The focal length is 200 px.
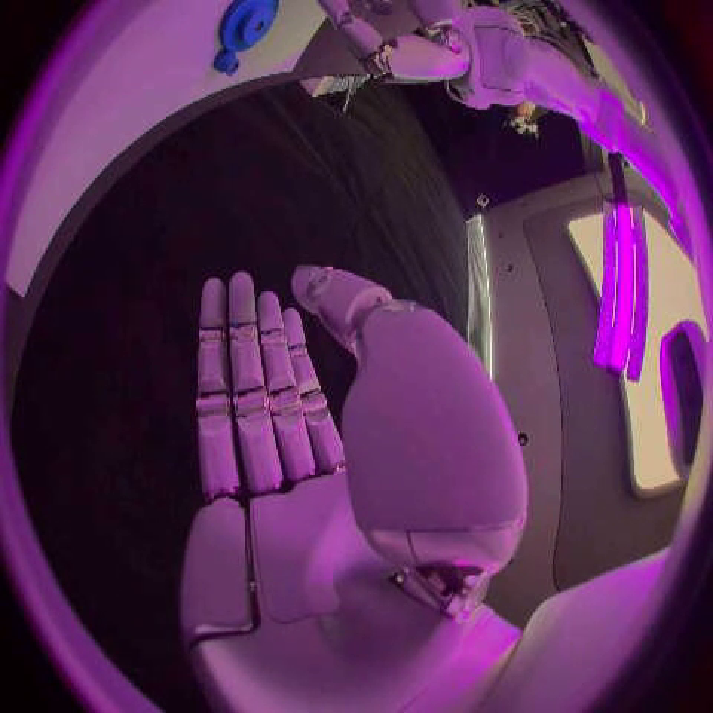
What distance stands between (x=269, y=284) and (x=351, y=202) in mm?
511

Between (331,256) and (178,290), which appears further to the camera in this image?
(331,256)

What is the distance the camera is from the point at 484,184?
1948mm

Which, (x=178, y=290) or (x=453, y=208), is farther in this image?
(x=453, y=208)

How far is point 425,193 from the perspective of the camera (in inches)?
54.70

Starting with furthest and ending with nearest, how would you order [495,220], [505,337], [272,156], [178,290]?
[495,220]
[505,337]
[272,156]
[178,290]

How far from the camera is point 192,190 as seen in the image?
1.184 ft

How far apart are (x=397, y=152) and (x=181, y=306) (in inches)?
59.83

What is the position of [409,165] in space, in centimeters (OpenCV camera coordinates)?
(44.1, -117.5, 124.3)

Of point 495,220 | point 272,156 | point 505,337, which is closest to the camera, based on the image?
point 272,156

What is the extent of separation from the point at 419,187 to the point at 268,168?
50.34 inches

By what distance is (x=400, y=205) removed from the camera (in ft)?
3.54

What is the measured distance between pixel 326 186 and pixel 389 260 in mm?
427

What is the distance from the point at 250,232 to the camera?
0.49m

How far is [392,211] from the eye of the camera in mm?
1012

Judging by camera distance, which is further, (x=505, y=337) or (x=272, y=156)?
(x=505, y=337)

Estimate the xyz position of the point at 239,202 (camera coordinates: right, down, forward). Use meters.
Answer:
(-0.325, -0.353, 0.459)

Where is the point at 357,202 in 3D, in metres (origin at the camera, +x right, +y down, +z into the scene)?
(0.023, -0.557, 0.811)

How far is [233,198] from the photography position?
1.464 feet

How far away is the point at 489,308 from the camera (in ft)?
5.68

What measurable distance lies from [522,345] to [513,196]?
75.06 inches

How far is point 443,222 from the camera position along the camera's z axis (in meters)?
1.60

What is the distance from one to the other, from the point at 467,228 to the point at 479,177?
602mm
